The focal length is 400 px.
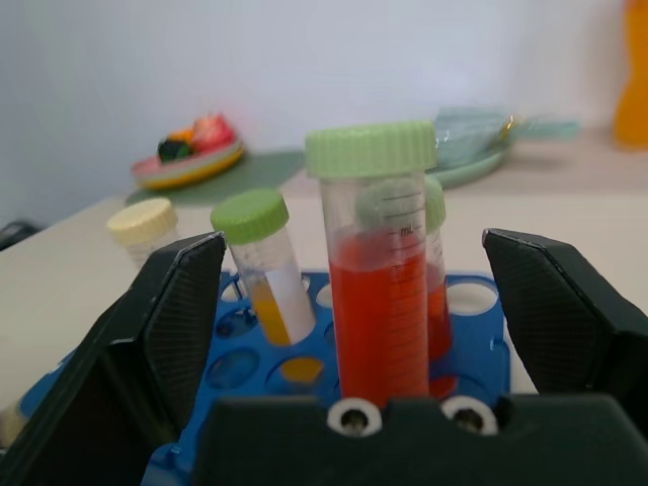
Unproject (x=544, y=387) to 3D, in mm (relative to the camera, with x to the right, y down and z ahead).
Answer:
(43, 28, 75)

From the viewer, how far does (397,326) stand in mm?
107

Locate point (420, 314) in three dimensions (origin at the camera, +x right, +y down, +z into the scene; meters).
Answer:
(0.028, 0.020, 0.109)

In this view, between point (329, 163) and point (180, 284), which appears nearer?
point (180, 284)

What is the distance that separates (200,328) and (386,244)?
0.047 meters

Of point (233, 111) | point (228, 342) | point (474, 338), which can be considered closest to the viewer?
point (474, 338)

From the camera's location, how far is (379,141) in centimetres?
8.8

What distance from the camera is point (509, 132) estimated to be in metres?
0.416

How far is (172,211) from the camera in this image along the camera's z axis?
20.8 cm

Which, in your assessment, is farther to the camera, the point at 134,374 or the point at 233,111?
the point at 233,111

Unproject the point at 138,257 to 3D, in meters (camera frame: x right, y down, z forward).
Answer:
(-0.093, 0.008, 0.204)

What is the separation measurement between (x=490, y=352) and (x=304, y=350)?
0.268 ft

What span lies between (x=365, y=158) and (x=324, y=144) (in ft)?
0.035

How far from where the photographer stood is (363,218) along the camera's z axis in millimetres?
97

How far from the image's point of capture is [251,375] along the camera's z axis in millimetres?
185

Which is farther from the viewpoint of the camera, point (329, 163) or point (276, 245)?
point (276, 245)

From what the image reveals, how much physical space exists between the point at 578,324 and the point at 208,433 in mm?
60

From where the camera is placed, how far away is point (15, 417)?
21.5 centimetres

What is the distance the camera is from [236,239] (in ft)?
0.542

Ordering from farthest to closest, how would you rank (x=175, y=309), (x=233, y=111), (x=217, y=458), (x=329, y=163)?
(x=233, y=111) → (x=329, y=163) → (x=175, y=309) → (x=217, y=458)

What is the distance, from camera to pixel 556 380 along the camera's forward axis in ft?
0.234

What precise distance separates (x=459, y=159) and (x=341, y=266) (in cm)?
33.8

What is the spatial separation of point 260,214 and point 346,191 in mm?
74
